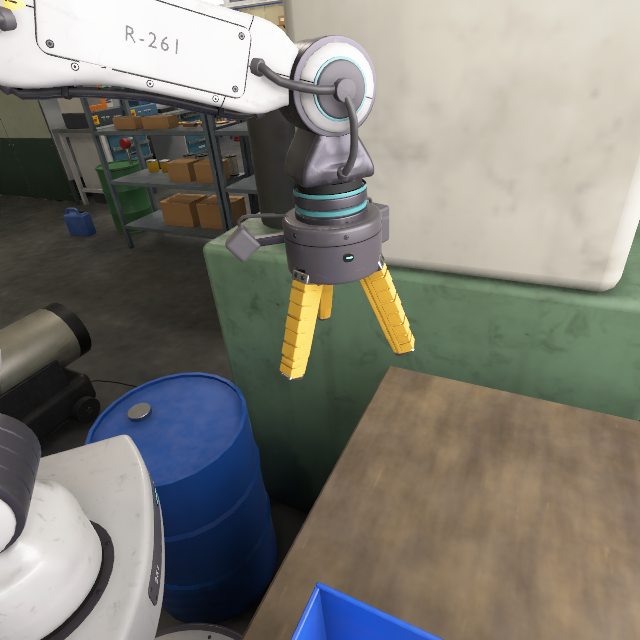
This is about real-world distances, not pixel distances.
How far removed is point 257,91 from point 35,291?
3.674 m

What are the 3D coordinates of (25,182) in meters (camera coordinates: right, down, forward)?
(-3.767, -1.759, 5.588)

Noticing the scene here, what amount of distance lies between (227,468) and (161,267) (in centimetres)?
279.5

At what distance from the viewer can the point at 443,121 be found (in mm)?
713

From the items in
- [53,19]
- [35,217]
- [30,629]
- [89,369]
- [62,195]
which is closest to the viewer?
[53,19]

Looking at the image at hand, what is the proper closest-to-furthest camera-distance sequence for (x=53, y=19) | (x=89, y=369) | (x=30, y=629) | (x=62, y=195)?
(x=53, y=19) < (x=30, y=629) < (x=89, y=369) < (x=62, y=195)

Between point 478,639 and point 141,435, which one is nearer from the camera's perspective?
point 478,639

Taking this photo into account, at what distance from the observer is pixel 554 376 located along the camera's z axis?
85.7 cm

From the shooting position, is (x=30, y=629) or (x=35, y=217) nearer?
(x=30, y=629)

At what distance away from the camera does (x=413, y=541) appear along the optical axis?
0.532 meters

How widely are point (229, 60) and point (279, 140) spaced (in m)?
0.787

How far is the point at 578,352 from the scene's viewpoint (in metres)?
0.811

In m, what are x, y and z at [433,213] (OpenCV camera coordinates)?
(0.207, -0.194, 0.797)

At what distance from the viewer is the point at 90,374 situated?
2.356 m

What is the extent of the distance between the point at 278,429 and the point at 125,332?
174.1 centimetres

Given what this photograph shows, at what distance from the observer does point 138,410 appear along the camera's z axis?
3.776 ft

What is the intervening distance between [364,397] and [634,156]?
0.735 meters

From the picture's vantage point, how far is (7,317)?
9.788ft

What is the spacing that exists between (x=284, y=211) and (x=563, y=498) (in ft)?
2.805

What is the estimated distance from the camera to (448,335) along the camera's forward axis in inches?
36.01

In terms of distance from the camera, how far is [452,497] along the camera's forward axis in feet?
1.900

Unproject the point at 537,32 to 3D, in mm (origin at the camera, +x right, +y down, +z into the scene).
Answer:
(301, -398, 605)
